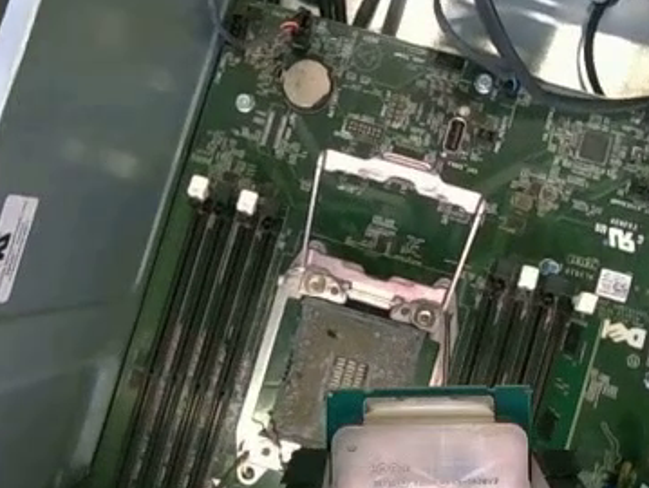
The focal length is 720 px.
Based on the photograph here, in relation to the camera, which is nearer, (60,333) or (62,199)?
(62,199)

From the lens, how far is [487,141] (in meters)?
0.292

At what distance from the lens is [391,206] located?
11.68 inches

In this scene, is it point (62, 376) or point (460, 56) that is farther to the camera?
point (460, 56)

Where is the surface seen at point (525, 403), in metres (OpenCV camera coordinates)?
(0.047, 0.037, 0.167)

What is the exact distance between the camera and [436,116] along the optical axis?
0.969ft

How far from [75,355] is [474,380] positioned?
0.151 m

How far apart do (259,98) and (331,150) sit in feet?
0.125

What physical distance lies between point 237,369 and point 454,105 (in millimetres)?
141

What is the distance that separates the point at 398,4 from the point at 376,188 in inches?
3.36

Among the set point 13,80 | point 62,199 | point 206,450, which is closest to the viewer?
point 13,80

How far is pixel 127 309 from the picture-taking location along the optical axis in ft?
0.983

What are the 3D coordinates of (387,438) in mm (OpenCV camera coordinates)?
(14, 42, 159)

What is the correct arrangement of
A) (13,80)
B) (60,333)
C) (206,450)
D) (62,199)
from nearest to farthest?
(13,80) → (62,199) → (60,333) → (206,450)

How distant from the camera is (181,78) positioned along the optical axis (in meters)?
0.280

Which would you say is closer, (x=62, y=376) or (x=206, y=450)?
(x=62, y=376)

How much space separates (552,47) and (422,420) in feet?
0.667

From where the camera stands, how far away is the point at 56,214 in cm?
21.8

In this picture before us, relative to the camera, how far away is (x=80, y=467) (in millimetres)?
307

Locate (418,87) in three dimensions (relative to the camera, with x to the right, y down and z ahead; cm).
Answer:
(4.0, -6.6, 29.6)

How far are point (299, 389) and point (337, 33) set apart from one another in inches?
5.86

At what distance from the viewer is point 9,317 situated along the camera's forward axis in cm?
21.2

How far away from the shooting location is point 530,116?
0.954ft
